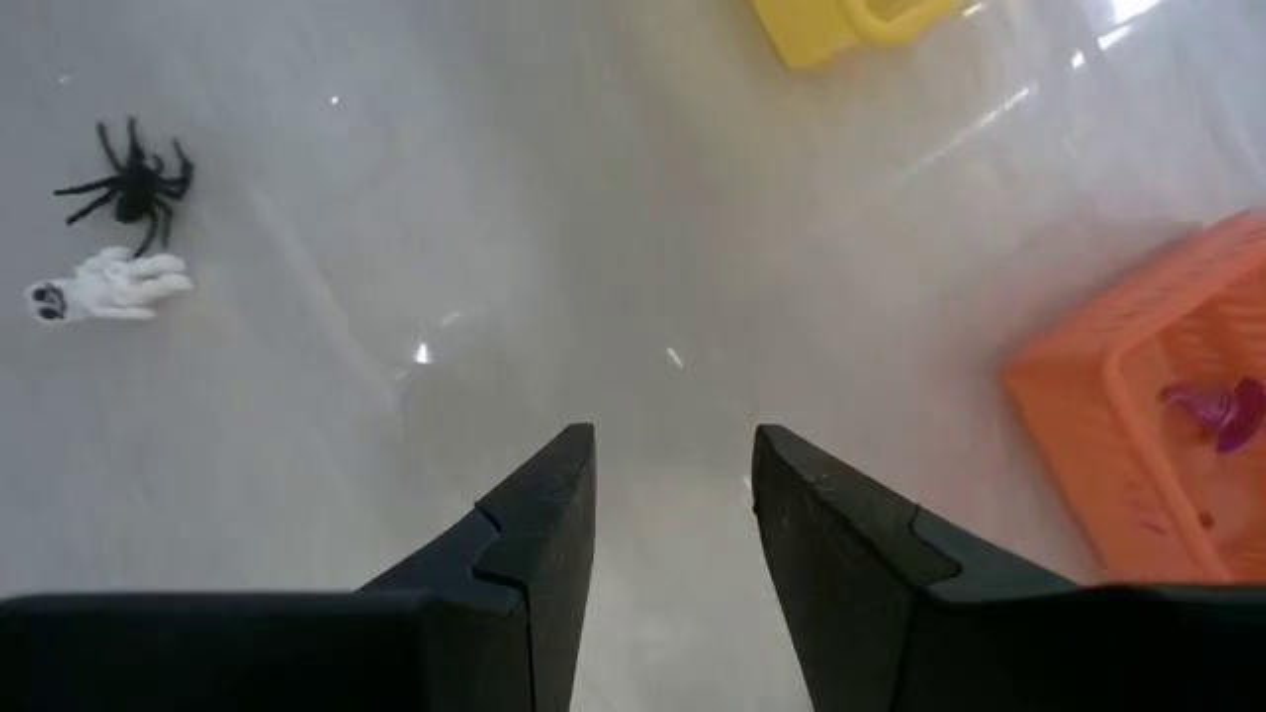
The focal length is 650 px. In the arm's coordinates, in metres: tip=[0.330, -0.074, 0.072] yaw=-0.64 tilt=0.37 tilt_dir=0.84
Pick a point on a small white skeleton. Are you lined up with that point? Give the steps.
Small white skeleton: at (115, 285)
Where the gripper would land: (657, 421)
Offset right in the picture: about -0.139 m
Offset up in the picture: about 0.036 m
Picture right, in the arm's axes = (cos(yaw), sin(yaw)) = (cos(-0.64), sin(-0.64)) = (0.802, -0.597)
Picture up, in the arm's axes = (-sin(yaw), cos(yaw)) = (0.597, 0.802)
Move = offset right * picture right + offset up * picture up = -0.139 * (0.802, -0.597) + 0.036 * (0.597, 0.802) = (-0.090, 0.112) m
New position = tip + move = (0.330, -0.074) + (-0.090, 0.112) = (0.240, 0.038) m
Length of the move = sqrt((-0.090)^2 + 0.112^2) = 0.144 m
Lined up (within 0.02 m)? 0.144 >= 0.02, so no
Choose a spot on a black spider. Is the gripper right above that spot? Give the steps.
Black spider: at (139, 184)
Where the gripper would land: (657, 421)
Offset right in the picture: about -0.137 m
Offset up in the picture: about 0.064 m
Picture right, in the arm's axes = (cos(yaw), sin(yaw)) = (cos(-0.64), sin(-0.64)) = (0.802, -0.597)
Picture up, in the arm's axes = (-sin(yaw), cos(yaw)) = (0.597, 0.802)
Move = offset right * picture right + offset up * picture up = -0.137 * (0.802, -0.597) + 0.064 * (0.597, 0.802) = (-0.072, 0.133) m
New position = tip + move = (0.330, -0.074) + (-0.072, 0.133) = (0.258, 0.059) m
Length of the move = sqrt((-0.072)^2 + 0.133^2) = 0.151 m
Lined up (within 0.02 m)? 0.151 >= 0.02, so no
